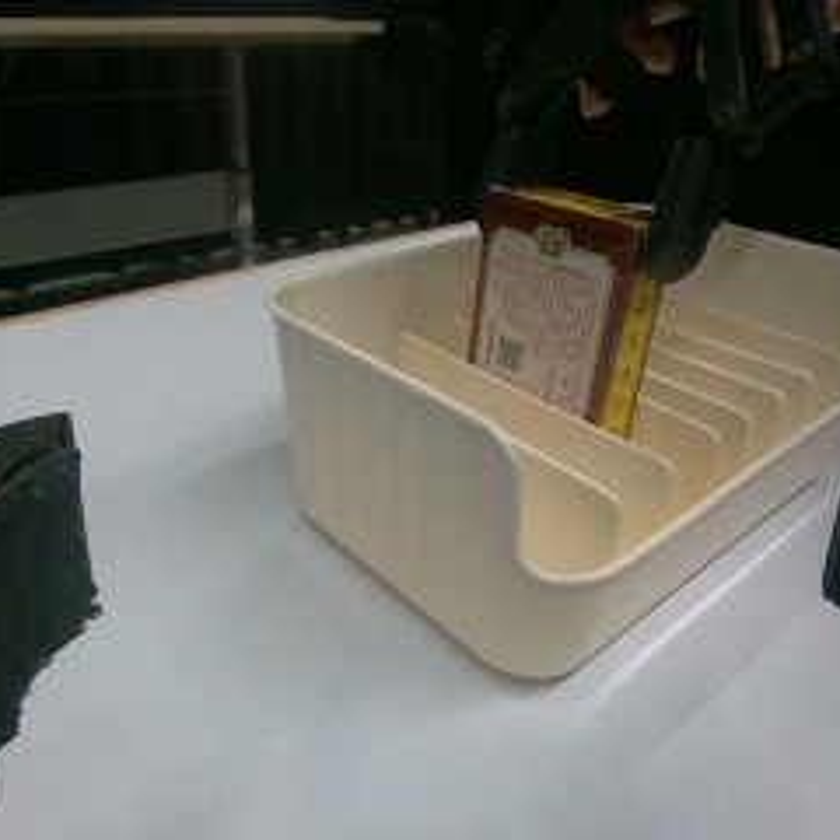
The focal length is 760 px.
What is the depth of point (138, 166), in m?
1.84
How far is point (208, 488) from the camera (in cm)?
31.8
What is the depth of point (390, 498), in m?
0.24
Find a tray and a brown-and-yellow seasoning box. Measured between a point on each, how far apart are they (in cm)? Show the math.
Tray: at (442, 481), depth ≈ 21.1 cm
Brown-and-yellow seasoning box: at (568, 306), depth ≈ 24.6 cm
Offset across the image ≈ 6.9 cm
Depth offset = 24.6 - 21.1 = 3.5 cm
Straight-line distance = √(offset across the image² + depth offset²) = √(6.9² + 3.5²) = 7.7 cm
